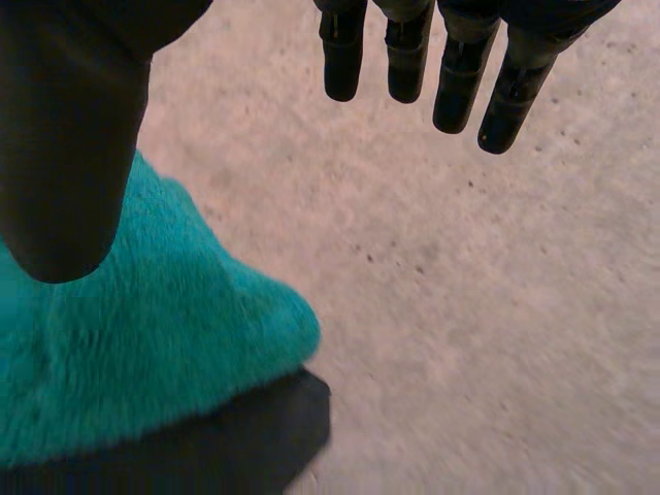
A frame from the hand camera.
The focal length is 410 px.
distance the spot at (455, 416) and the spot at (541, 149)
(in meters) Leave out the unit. 0.401
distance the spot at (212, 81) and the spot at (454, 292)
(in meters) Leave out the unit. 0.482
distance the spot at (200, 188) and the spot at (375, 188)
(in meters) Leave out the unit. 0.267
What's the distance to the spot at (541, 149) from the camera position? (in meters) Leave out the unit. 0.575
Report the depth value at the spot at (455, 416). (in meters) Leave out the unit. 0.579
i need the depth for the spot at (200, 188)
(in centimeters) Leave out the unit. 62.3
